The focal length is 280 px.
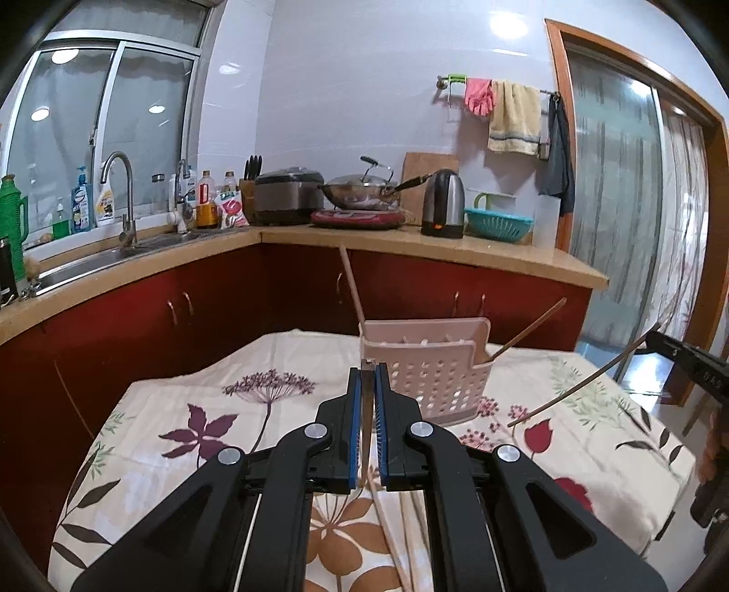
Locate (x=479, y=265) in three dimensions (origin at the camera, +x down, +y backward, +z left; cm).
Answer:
(-11.0, -70.2, -30.3)

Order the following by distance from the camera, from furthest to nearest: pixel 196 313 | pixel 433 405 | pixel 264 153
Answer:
pixel 264 153
pixel 196 313
pixel 433 405

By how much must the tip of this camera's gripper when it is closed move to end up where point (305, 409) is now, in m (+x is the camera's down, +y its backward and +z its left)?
(0.122, -0.271, 0.094)

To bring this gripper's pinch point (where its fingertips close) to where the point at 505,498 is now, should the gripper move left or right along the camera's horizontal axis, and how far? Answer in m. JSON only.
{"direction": "right", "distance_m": 0.035}

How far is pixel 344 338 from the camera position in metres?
0.660

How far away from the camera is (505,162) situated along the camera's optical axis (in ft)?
3.360

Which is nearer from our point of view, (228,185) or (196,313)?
(196,313)

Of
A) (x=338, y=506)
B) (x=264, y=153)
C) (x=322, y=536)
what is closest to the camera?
(x=322, y=536)

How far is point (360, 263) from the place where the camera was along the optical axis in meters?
0.829

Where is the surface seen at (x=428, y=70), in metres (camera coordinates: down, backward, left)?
(-1.145, -0.968, -0.298)

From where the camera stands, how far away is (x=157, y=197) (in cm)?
98.6

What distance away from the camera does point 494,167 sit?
105.0 cm

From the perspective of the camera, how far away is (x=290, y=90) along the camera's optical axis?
1.229 m

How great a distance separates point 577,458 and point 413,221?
109.7cm

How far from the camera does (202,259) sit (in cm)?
70.0

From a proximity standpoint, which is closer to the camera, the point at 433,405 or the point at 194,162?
the point at 433,405

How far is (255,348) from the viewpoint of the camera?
597 millimetres

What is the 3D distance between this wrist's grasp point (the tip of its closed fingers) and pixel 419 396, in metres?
0.245

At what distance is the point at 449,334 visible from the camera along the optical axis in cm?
38.3

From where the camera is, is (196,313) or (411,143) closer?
(196,313)

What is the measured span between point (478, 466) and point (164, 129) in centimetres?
171.2

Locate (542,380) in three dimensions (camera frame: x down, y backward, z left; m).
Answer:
(0.149, -0.471, -0.357)

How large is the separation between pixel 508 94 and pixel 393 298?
1025 millimetres

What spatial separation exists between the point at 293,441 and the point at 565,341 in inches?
34.17

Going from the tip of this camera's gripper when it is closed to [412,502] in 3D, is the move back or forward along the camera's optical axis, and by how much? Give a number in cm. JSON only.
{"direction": "forward", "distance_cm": 12.8}

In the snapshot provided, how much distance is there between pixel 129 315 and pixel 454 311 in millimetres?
864

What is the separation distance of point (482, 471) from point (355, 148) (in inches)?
56.95
